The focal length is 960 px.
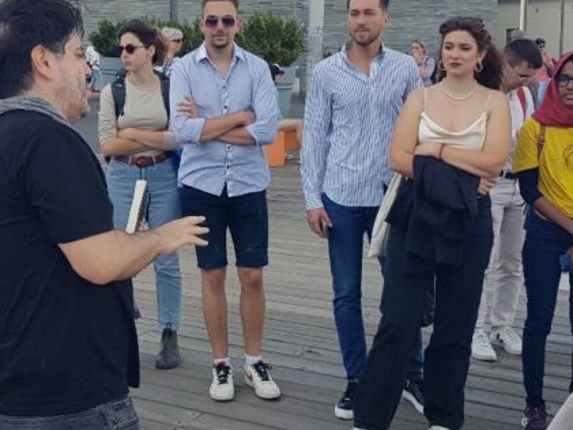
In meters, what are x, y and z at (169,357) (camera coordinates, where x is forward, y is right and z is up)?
(5.31, -0.65, -0.78)

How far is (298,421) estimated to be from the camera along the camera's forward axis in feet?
15.1

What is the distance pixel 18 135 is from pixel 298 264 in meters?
5.93

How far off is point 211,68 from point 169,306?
1375mm

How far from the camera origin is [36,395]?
6.98 ft

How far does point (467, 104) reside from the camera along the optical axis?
4.15m

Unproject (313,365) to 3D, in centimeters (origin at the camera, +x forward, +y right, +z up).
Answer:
(544, 15, -83)

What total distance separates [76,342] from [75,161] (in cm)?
41

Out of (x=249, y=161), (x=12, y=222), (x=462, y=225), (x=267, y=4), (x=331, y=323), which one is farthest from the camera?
(x=267, y=4)

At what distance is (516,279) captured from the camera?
5787 mm

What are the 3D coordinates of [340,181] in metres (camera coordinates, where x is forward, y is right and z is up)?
(4.60, 0.25, 0.16)

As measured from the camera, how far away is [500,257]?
5912mm

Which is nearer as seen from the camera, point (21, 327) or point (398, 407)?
point (21, 327)

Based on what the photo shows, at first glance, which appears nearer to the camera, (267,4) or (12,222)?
(12,222)

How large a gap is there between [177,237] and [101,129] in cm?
335

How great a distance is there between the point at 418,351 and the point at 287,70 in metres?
17.8

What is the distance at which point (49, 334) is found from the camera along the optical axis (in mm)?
2126

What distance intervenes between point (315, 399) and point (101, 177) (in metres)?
3.00

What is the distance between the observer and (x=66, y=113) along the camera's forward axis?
7.26 feet

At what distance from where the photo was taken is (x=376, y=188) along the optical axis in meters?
4.57

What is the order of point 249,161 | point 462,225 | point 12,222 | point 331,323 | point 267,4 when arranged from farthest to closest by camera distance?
point 267,4, point 331,323, point 249,161, point 462,225, point 12,222

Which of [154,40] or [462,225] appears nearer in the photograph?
[462,225]

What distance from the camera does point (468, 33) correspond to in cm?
414
